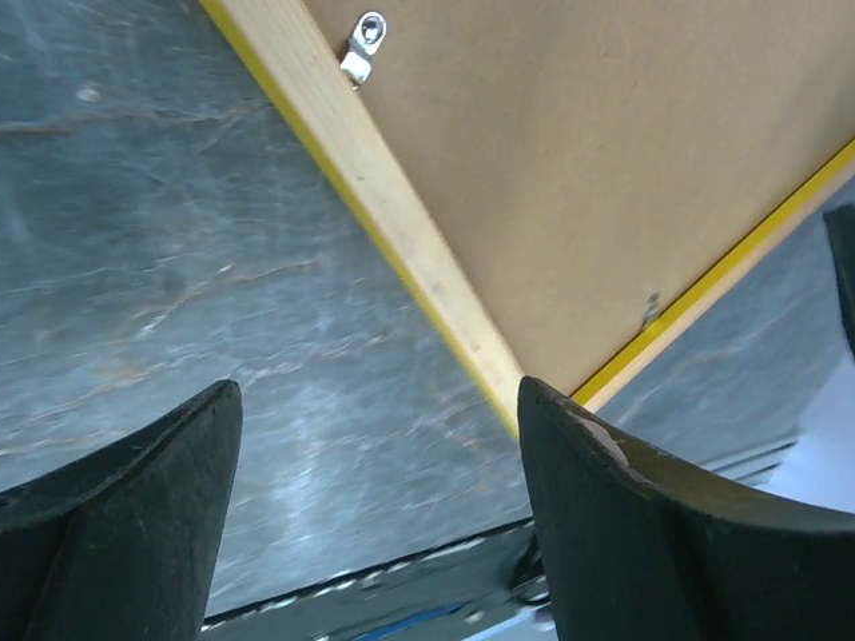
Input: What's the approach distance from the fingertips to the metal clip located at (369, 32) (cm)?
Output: around 6.8 centimeters
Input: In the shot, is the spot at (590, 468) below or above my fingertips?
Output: below
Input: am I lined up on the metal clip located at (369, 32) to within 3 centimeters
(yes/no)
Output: no
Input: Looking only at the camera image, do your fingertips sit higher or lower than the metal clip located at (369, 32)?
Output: lower
